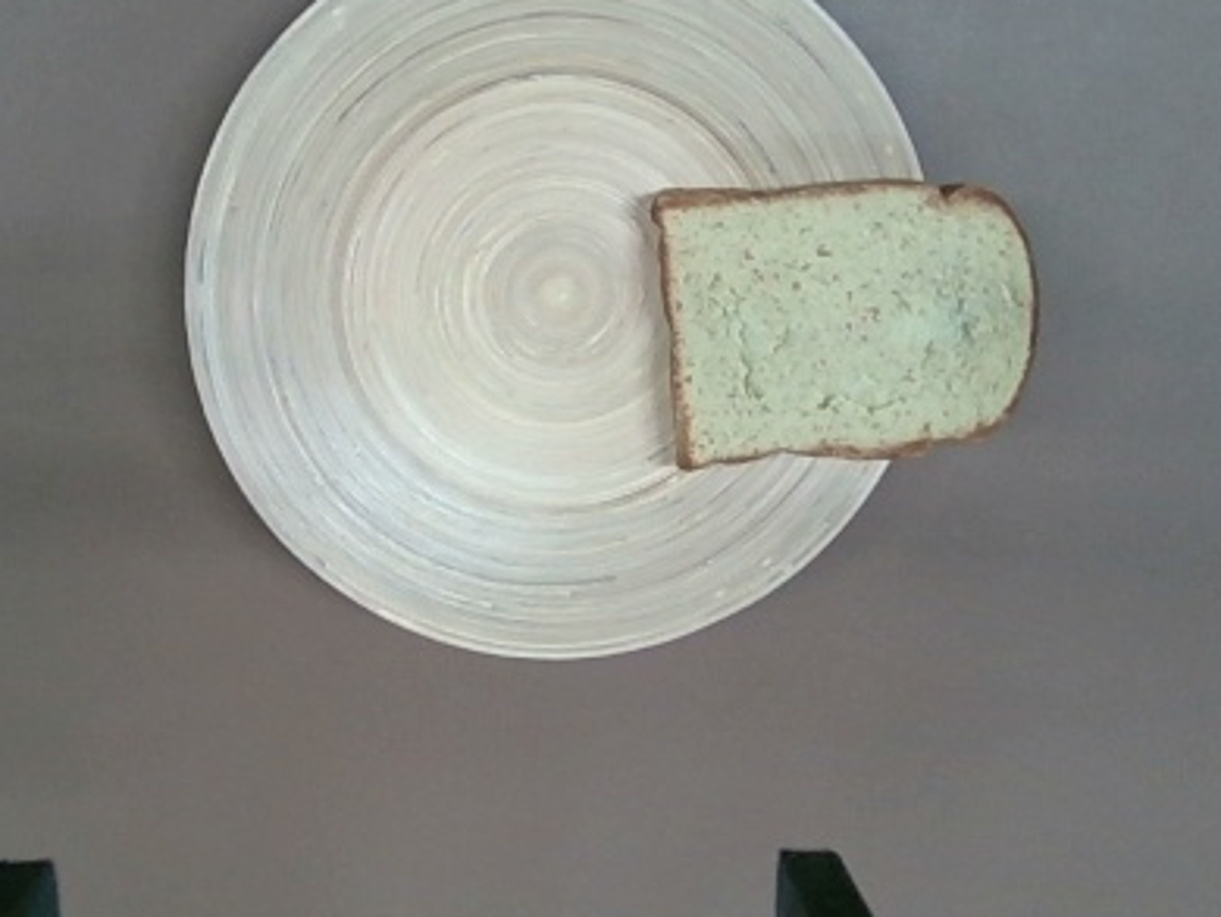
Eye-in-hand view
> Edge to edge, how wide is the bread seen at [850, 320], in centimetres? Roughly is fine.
14 cm
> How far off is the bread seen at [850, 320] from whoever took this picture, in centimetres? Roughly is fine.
48 cm
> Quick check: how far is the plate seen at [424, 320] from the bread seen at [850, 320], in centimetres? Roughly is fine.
17 cm
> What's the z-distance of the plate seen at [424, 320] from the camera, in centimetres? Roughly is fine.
51 cm
